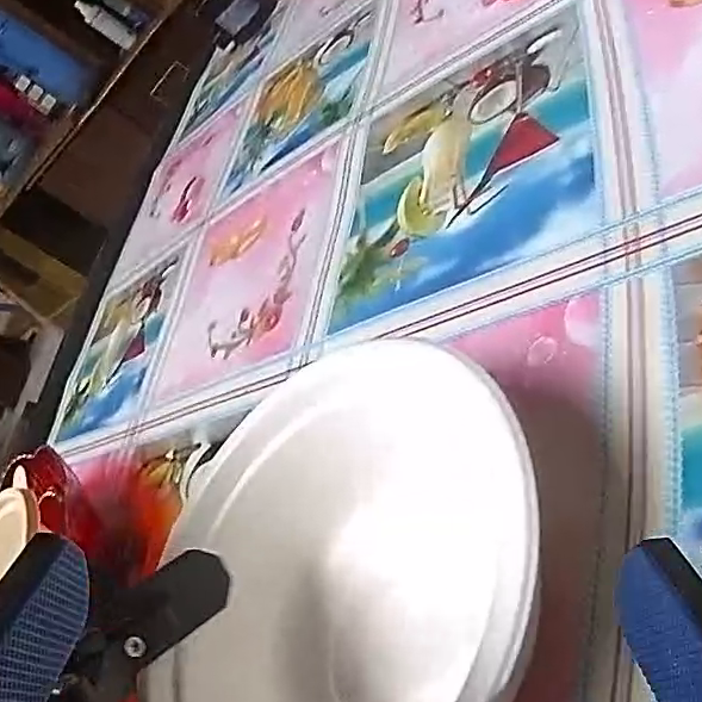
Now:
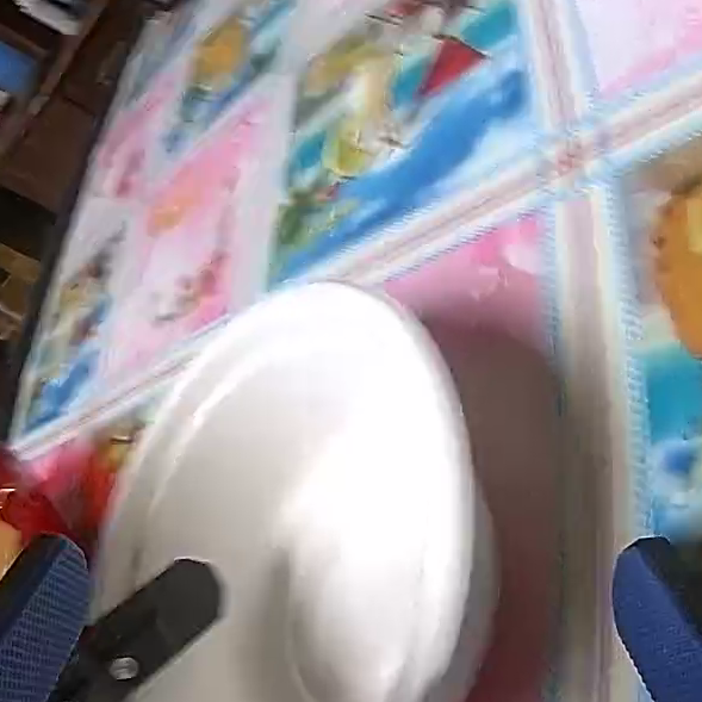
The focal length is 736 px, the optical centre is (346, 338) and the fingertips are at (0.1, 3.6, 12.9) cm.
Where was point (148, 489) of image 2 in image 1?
[216, 508]
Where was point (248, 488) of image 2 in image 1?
[307, 519]
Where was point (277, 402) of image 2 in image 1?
[344, 443]
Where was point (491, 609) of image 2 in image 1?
[531, 642]
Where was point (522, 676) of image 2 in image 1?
out of view
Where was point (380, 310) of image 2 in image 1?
[458, 367]
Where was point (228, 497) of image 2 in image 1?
[287, 526]
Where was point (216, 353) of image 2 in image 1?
[288, 393]
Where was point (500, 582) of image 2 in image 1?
[538, 621]
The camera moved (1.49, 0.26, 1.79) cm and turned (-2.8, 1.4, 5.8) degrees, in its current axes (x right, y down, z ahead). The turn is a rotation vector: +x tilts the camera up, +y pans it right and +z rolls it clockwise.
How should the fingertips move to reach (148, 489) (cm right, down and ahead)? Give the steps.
Same point in image 1: (216, 508)
Lens distortion: small
Corrected for the turn = (216, 508) rotated by (2.8, -1.4, -5.8) degrees = (215, 484)
Parallax in x = 215 − 148 = 67 px
Pixels from centre = 215 − 346 = -131 px
Depth = (focal length × move right − pixels from centre × move ahead) ÷ parallax = (736 × 1.49 − (-131) × 1.79) ÷ 67 = (1096.64 − (-234.49)) ÷ 67 = 1331.13 ÷ 67 = 19.9 cm
Right of the camera ≈ -5.6 cm
Down from the camera ≈ 4.2 cm
From the fingertips = (right, down, depth) − fingertips = (-5.6, 4.2, 19.9) − (0.1, 3.6, 12.9) = (-5.7, 0.6, 7.0) cm
Between the fingers? no
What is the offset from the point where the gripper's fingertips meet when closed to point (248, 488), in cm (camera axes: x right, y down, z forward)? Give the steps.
Same point in image 1: (307, 519)
Lens distortion: small
Corrected for the turn = (307, 519) rotated by (2.8, -1.4, -5.8) degrees = (306, 485)
Parallax in x = 306 − 248 = 58 px
Pixels from centre = 306 − 346 = -40 px
Depth = (focal length × move right − pixels from centre × move ahead) ÷ parallax = (736 × 1.49 − (-40) × 1.79) ÷ 58 = (1096.64 − (-71.6)) ÷ 58 = 1168.24 ÷ 58 = 20.1 cm
Right of the camera = (x − centre x) × depth ÷ focal length = (248 − 346) × 20.1 ÷ 736 = -2.7 cm
Down from the camera = (y − centre y) × depth ÷ focal length = (488 − 338) × 20.1 ÷ 736 = 4.1 cm
From the fingertips = (right, down, depth) − fingertips = (-2.7, 4.1, 20.1) − (0.1, 3.6, 12.9) = (-2.8, 0.5, 7.2) cm
Between the fingers? no
